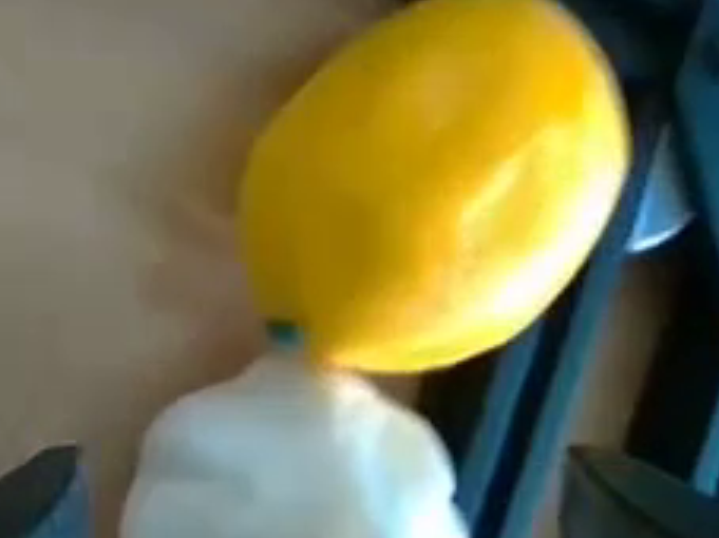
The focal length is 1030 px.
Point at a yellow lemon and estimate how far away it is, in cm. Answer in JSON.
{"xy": [435, 169], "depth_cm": 14.4}
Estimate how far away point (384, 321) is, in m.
0.15
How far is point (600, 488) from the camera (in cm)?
9.7
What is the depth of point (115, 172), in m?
0.17
